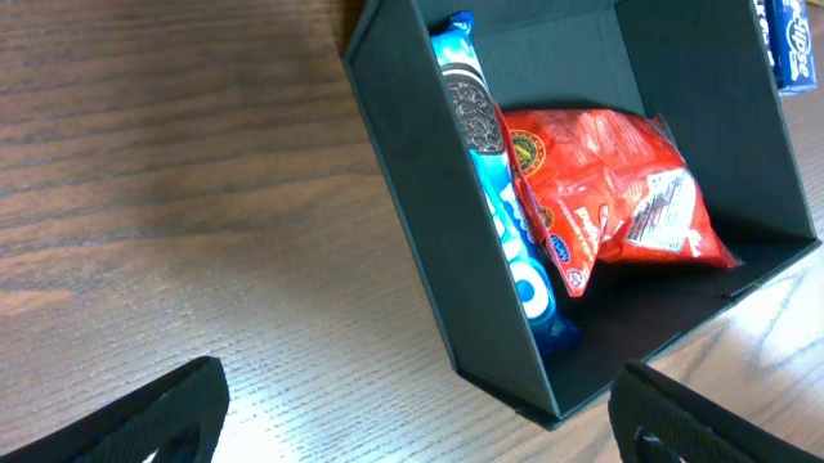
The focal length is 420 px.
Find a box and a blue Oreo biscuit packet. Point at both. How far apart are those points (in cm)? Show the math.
Box: at (645, 57), depth ≈ 27.8 cm
Blue Oreo biscuit packet: at (554, 329), depth ≈ 20.8 cm
Difference across the image ≈ 18.7 cm
Depth difference = 27.8 - 20.8 = 7.0 cm
Total distance = sqrt(difference across the image^2 + depth difference^2) = sqrt(18.7^2 + 7.0^2) = 20.0 cm
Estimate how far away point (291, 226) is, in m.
0.204
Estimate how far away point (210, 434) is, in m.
0.089
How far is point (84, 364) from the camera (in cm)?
17.2
